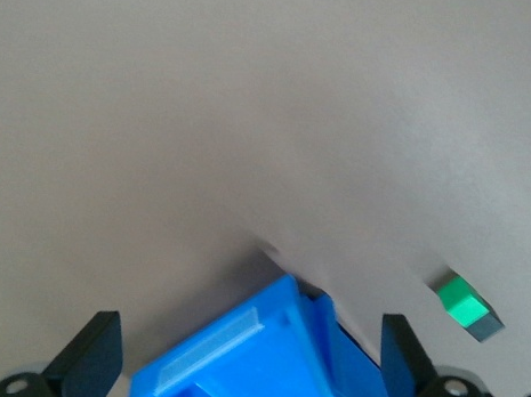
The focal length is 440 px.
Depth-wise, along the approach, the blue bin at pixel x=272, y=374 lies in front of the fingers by 14 in.
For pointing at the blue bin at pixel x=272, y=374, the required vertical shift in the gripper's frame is down.
